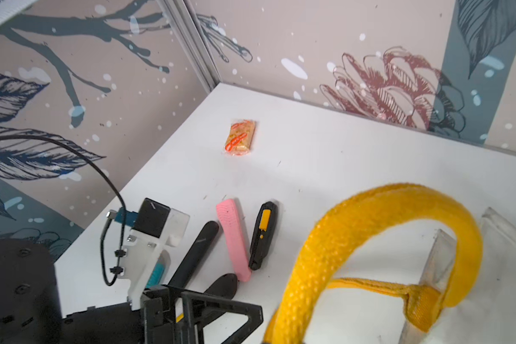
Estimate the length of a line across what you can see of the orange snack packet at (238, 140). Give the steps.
Physical span: about 7.5 cm
Edges: (236, 154), (243, 119)
Span in pixels = sqrt((243 - 236)^2 + (154 - 119)^2) = 36 px
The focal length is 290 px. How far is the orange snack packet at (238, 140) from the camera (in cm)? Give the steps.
Distance from the camera = focal length * physical span / span in pixels = 290 * 7.5 / 36 = 60.4 cm
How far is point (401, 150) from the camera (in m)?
0.477
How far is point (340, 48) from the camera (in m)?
0.528
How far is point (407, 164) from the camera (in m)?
0.460
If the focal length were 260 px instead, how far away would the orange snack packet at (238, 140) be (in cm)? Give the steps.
Distance from the camera = focal length * physical span / span in pixels = 260 * 7.5 / 36 = 54.2 cm
